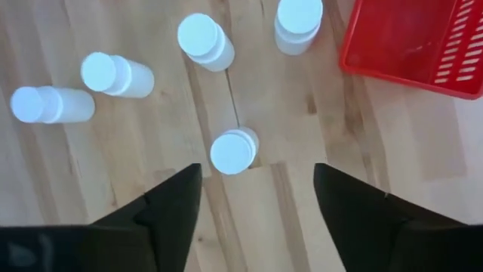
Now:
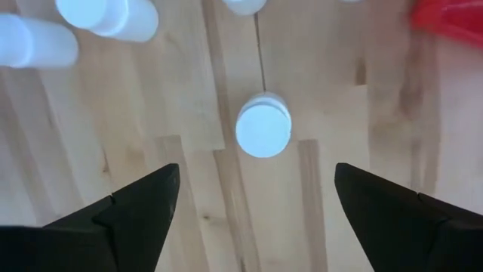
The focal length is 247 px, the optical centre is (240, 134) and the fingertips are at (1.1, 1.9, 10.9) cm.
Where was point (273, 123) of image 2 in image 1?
[237, 147]
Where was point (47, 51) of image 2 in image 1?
[71, 110]
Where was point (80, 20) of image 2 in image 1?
[97, 86]
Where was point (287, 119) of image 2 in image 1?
[249, 144]
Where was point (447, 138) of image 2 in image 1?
[389, 150]
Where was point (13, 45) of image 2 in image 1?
[48, 107]
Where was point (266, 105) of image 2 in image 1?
[231, 134]
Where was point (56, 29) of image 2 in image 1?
[79, 94]
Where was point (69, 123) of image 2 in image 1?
[85, 166]
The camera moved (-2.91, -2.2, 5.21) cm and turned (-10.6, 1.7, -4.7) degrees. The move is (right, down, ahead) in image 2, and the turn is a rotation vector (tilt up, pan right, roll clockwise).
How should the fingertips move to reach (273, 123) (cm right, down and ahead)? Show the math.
Match in image 1: (237, 147)
Lens distortion: small
With the camera's turn undone = (237, 147) rotated by (10.6, -1.7, 4.7) degrees = (230, 101)
Parallax in x = 230 - 273 = -43 px
Pixels from centre = 230 - 240 = -10 px
Depth = (focal length · move right - pixels from centre · move ahead) / parallax = (247 · (-2.91) - (-10) · 5.21) / (-43) = (-718.77 - (-52.1)) / (-43) = -666.67 / (-43) = 15.5 cm
Right of the camera = (x - centre x) · depth / focal length = (273 - 240) · 15.5 / 247 = 2.1 cm
Down from the camera = (y - centre y) · depth / focal length = (123 - 134) · 15.5 / 247 = -0.7 cm
From the fingertips = (right, down, depth) - fingertips = (2.1, -0.7, 15.5) - (1.1, 1.9, 10.9) = (1.0, -2.6, 4.6) cm
If I closed now, would that point be between the fingertips? no
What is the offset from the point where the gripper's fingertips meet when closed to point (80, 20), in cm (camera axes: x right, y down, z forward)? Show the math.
Match in image 1: (97, 86)
Lens distortion: small
With the camera's turn undone = (97, 86) rotated by (10.6, -1.7, 4.7) degrees = (85, 22)
Parallax in x = 85 - 80 = 5 px, too small to triangulate
Estimated depth ≈ 15.8 cm
Right of the camera ≈ -10.4 cm
Down from the camera ≈ -7.4 cm
From the fingertips = (right, down, depth) - fingertips = (-10.4, -7.4, 15.8) - (1.1, 1.9, 10.9) = (-11.5, -9.3, 4.9) cm
If I closed now, would that point be between the fingertips? no
